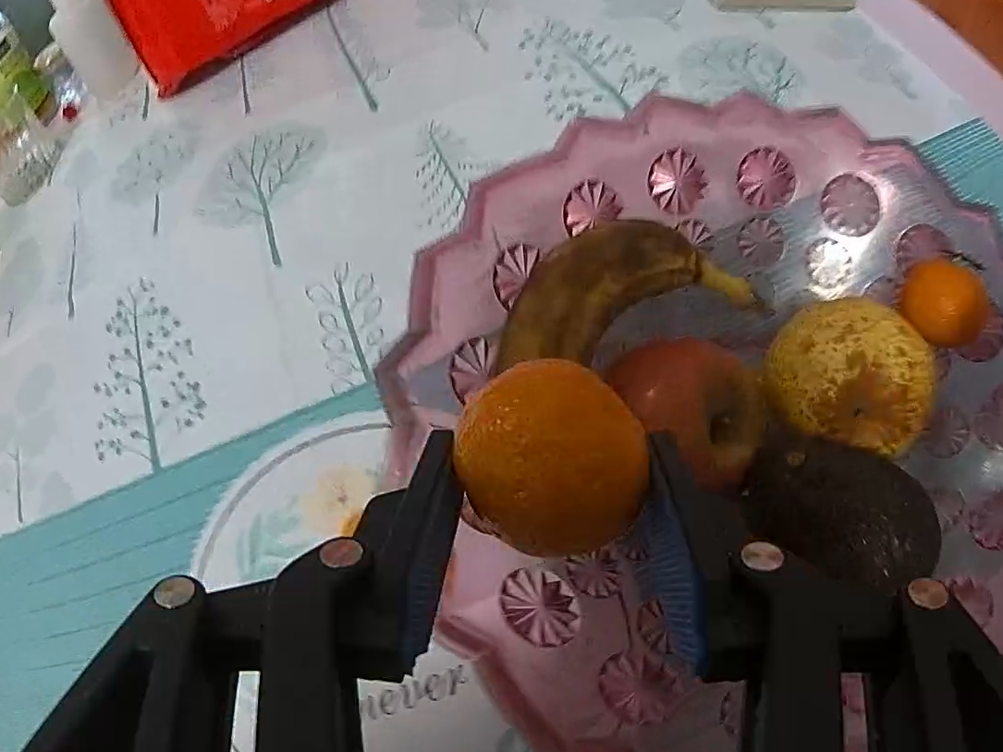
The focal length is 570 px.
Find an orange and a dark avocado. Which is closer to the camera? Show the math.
Orange: at (547, 447), depth ≈ 9.6 cm
Dark avocado: at (846, 510), depth ≈ 14.7 cm
Compare the depths: 9.6 < 14.7
Closer: orange
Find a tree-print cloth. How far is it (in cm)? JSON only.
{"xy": [127, 385], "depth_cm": 25.5}
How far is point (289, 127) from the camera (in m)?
0.345
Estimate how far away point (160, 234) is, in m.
0.308
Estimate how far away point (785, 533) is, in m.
0.153
